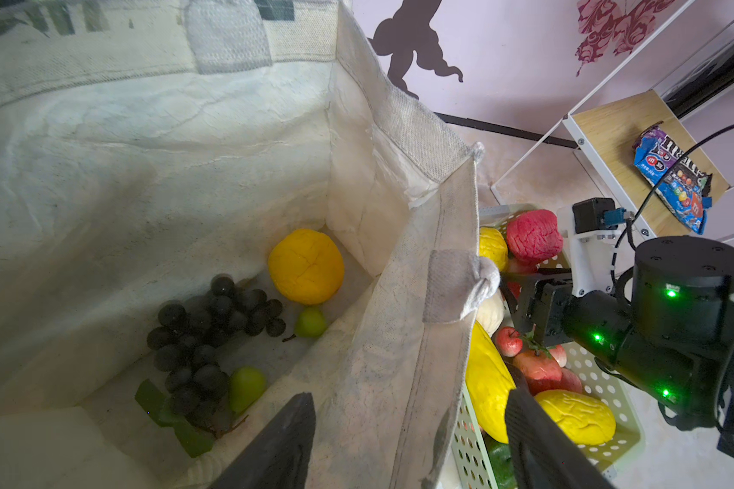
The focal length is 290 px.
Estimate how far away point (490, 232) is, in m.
0.386
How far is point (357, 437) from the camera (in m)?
0.143
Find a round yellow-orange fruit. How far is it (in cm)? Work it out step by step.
Position in the image: (306, 265)
Opposite edges: (285, 237), (329, 299)
Span in the image = sqrt((329 - 285)**2 + (299 - 237)**2) = 76 px
Real span ~ 7.2 cm
Distance from the camera = focal length * real span / span in the image = 290 * 7.2 / 76 = 27.5 cm
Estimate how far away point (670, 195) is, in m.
0.357
